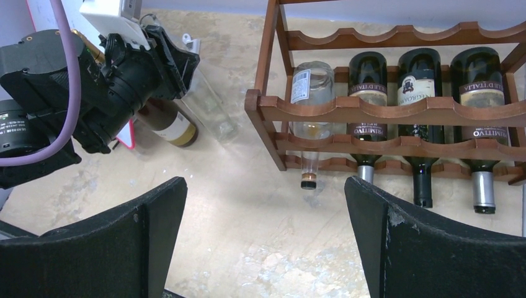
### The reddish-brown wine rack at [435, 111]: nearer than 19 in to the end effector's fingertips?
yes

